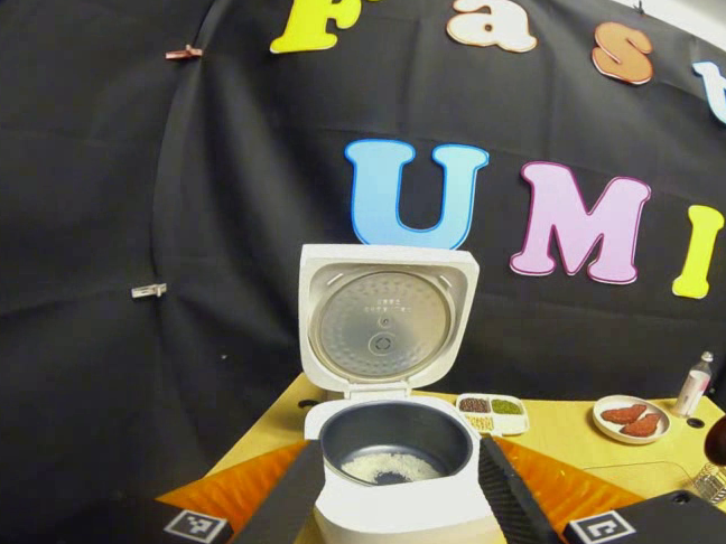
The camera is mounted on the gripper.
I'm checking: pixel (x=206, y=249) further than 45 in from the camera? No.
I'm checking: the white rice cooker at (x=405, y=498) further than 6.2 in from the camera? Yes.
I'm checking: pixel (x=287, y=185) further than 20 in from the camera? Yes.
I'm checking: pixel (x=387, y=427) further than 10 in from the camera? Yes.
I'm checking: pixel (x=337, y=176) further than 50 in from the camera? No.
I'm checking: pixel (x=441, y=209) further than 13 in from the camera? Yes.
